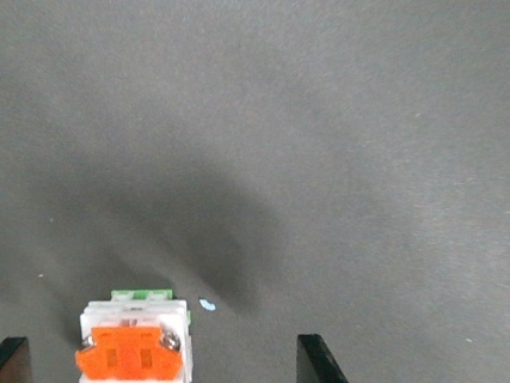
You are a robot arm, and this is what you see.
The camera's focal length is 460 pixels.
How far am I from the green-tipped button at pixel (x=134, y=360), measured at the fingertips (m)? Distance is 0.015 metres.
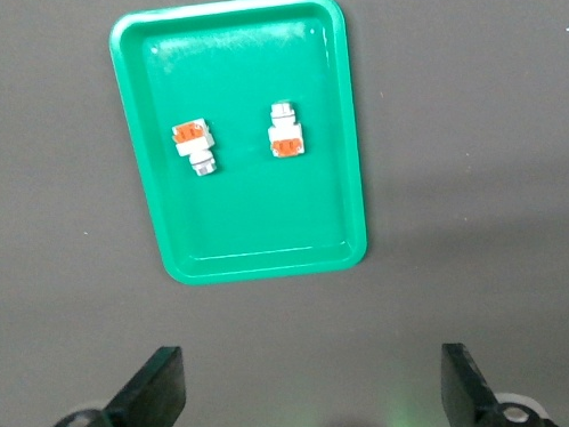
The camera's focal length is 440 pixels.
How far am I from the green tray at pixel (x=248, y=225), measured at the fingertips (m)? Distance is 0.433 metres.
